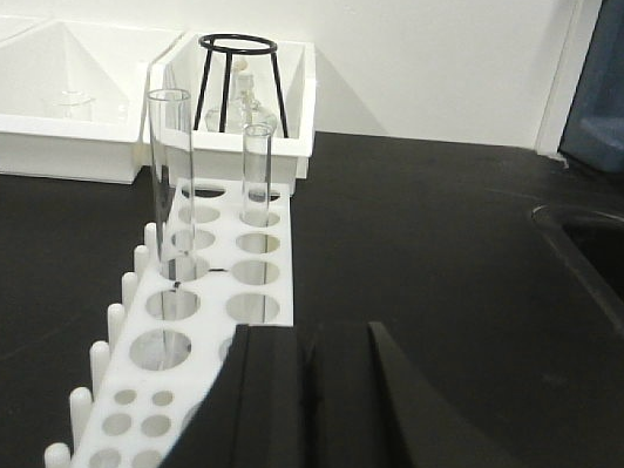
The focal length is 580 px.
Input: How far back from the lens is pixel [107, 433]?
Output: Roughly 192 mm.
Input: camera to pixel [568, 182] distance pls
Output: The depth is 679 mm.
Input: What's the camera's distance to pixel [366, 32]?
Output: The camera is 702 mm from pixel [366, 32].
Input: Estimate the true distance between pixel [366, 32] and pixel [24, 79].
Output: About 389 mm apart.
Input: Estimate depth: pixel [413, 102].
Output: Pixel [413, 102] sits about 745 mm away.
